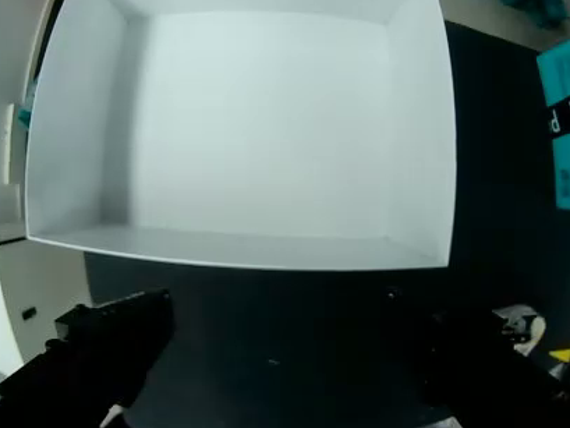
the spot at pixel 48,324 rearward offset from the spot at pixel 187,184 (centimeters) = 53
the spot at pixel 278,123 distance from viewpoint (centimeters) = 34
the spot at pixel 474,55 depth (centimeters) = 34
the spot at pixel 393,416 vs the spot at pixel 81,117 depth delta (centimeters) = 12
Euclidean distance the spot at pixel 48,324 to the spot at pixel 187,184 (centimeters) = 113
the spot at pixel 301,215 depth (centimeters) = 35
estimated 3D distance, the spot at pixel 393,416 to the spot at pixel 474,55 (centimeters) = 59
